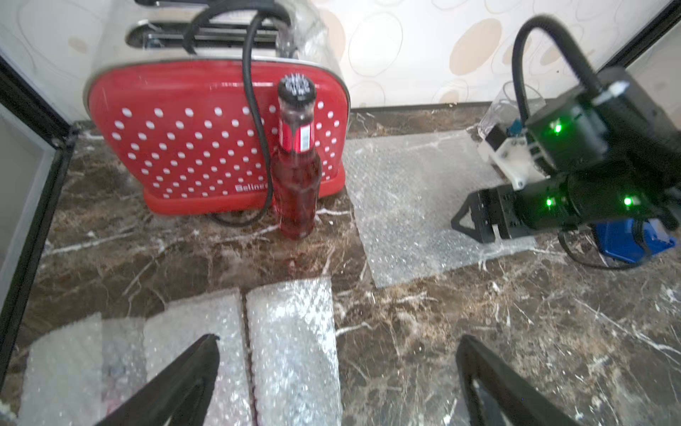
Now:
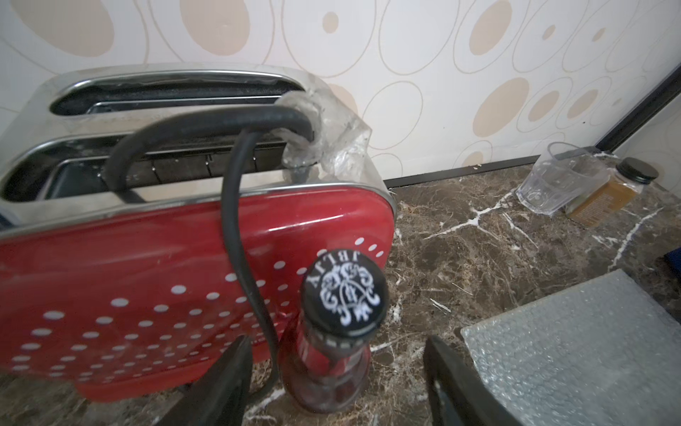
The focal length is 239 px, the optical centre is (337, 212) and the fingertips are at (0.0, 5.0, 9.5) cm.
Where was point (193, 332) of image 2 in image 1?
[222, 156]
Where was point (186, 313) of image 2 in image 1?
[220, 134]
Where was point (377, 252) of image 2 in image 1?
[334, 120]
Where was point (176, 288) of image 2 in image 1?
[217, 110]
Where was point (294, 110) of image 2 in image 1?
[279, 4]
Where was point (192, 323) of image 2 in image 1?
[222, 146]
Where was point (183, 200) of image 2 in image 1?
[219, 57]
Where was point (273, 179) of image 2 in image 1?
[270, 55]
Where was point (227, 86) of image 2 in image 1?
out of view
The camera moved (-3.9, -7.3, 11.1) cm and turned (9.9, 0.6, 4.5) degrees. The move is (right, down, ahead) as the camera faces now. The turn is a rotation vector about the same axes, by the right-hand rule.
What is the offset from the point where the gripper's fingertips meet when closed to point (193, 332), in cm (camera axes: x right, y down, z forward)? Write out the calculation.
In image 1: (222, 156)
Lens distortion: small, but non-square pixels can throw off triangulation
Depth by eye ≈ 14.9 cm
Right of the camera ≈ -9.0 cm
Down from the camera ≈ 7.0 cm
Offset = (right, down, depth) - fingertips = (-9.0, 7.0, 14.9) - (0.0, 5.0, 9.5) = (-9.0, 2.0, 5.4) cm
If I closed now, would that point be between the fingertips? no
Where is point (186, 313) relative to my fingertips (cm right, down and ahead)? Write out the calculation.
In image 1: (220, 134)
Lens distortion: small, but non-square pixels can throw off triangulation
Depth by eye ≈ 13.0 cm
Right of the camera ≈ -8.3 cm
Down from the camera ≈ 5.2 cm
Offset = (right, down, depth) - fingertips = (-8.3, 5.2, 13.0) - (0.0, 5.0, 9.5) = (-8.3, 0.2, 3.5) cm
If I closed now, would that point be between the fingertips? no
